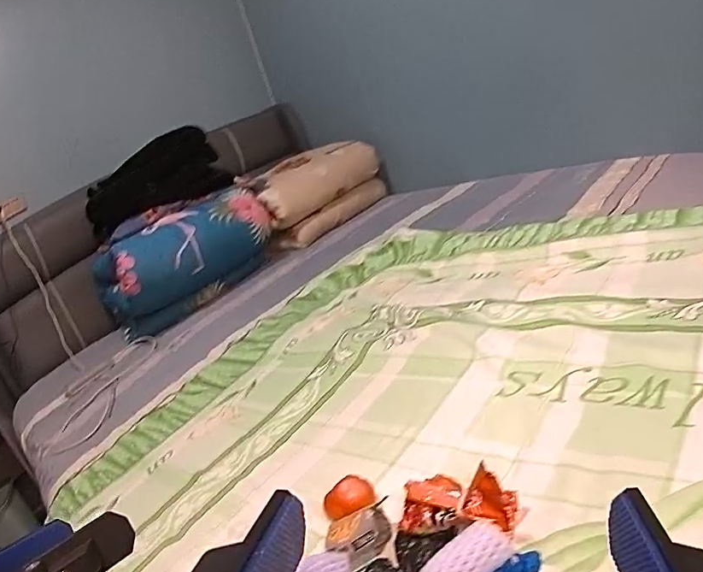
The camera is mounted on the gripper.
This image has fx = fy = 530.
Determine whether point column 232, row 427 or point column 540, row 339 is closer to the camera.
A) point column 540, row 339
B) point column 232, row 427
A) point column 540, row 339
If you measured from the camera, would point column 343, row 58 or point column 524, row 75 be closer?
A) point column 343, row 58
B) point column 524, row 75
B) point column 524, row 75
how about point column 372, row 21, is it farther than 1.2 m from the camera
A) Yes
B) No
A) Yes
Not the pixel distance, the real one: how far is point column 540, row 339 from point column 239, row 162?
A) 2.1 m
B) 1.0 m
A) 2.1 m
